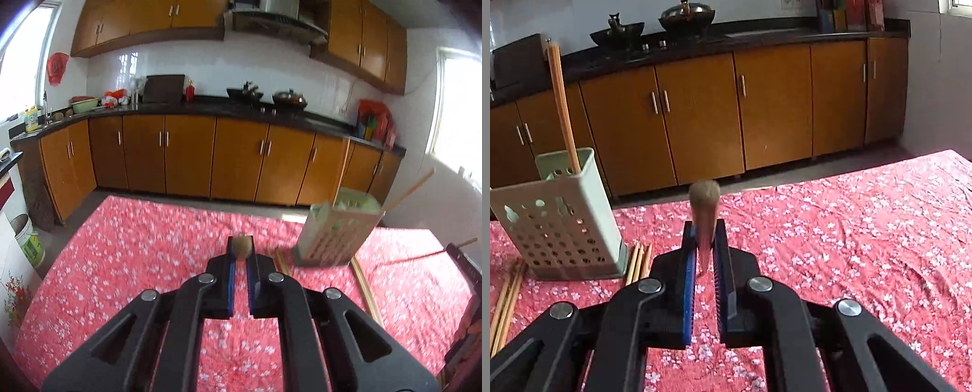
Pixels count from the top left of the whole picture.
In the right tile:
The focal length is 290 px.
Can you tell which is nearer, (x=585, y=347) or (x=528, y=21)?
(x=585, y=347)

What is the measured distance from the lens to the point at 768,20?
1669 mm

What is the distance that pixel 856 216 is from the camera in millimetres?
369

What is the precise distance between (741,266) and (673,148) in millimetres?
1413

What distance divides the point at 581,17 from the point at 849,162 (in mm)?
1960

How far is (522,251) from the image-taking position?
10.77 inches

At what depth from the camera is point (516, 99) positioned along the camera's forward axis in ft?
3.585

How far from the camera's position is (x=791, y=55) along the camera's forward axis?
1.304 meters

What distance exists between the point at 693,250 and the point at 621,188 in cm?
152.8

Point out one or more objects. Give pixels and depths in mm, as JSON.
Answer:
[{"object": "pale green perforated holder", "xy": [561, 223], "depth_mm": 256}]

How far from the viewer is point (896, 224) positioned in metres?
0.342

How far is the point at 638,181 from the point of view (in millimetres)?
1510

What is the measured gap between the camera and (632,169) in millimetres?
1463

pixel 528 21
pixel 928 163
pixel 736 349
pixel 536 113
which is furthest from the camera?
pixel 528 21

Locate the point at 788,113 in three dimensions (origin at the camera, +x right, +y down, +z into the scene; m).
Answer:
(0.310, -0.434, 1.476)

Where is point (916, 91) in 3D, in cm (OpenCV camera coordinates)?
(122.0, -61.9, 148.6)

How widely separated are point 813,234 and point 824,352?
0.291 metres

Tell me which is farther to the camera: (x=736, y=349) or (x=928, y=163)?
(x=928, y=163)
